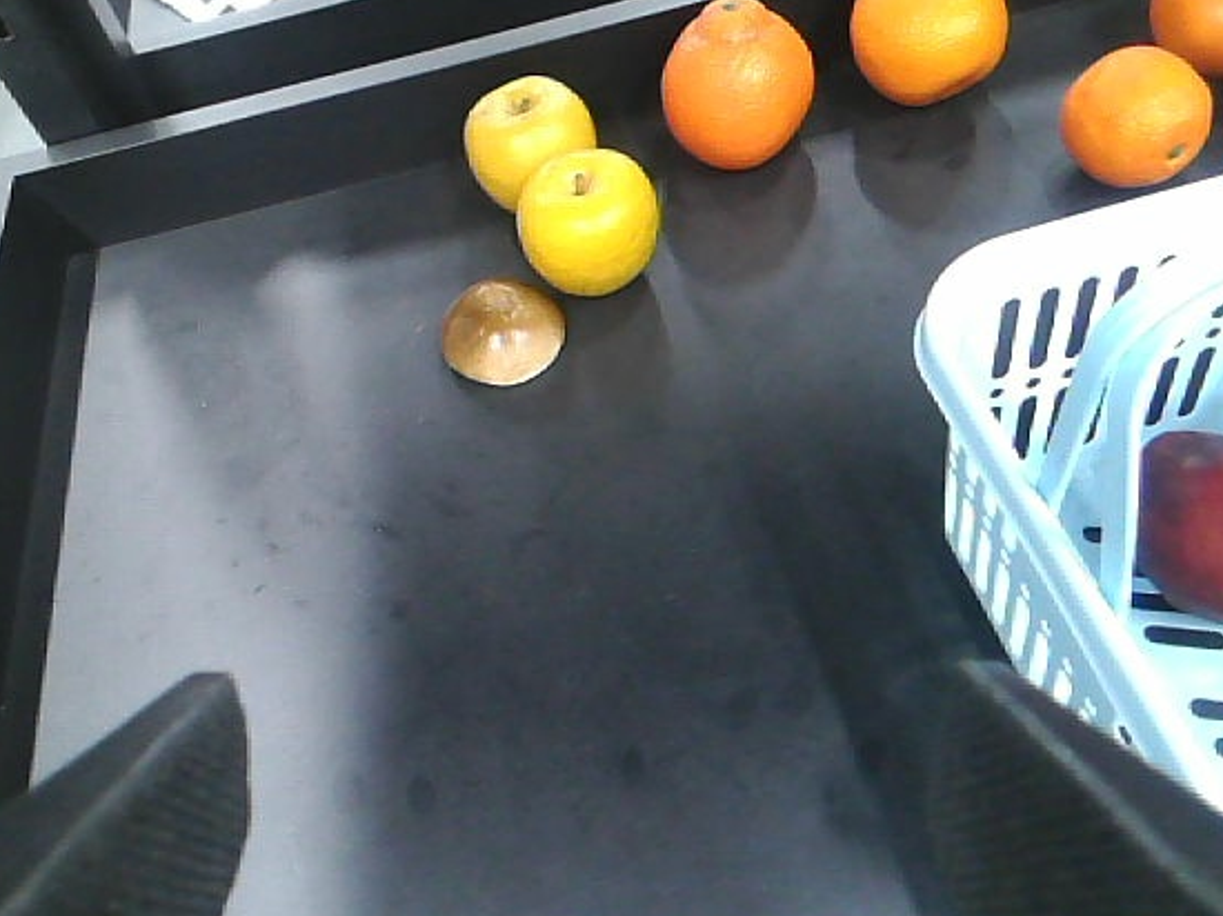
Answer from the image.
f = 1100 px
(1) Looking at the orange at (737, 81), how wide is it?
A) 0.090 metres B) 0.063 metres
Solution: A)
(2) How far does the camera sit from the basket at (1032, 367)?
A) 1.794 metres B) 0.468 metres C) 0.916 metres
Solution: B)
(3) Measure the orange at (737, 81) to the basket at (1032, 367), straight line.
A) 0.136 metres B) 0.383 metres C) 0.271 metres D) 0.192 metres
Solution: C)
